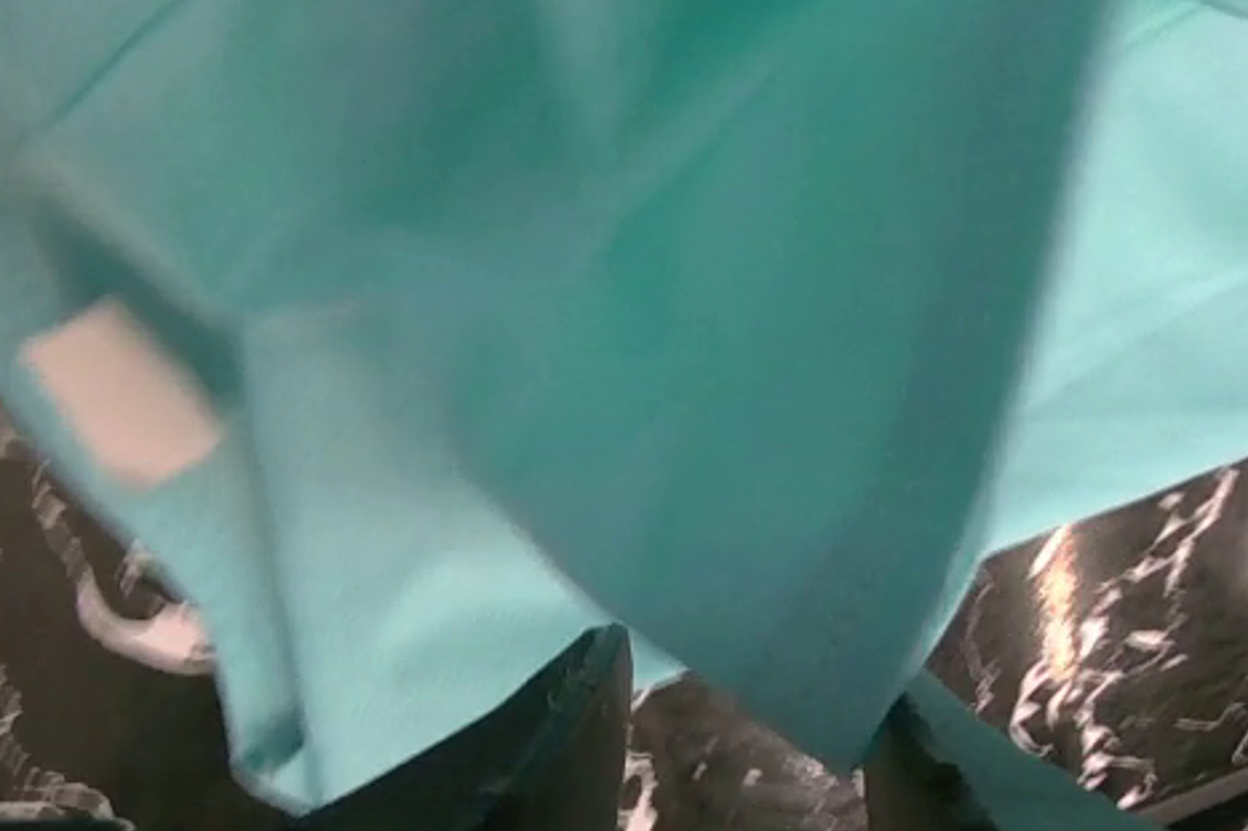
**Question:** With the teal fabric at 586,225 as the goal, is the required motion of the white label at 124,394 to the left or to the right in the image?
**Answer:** right

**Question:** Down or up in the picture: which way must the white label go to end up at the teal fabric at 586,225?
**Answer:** up

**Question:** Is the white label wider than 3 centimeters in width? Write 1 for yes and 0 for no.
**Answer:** 0

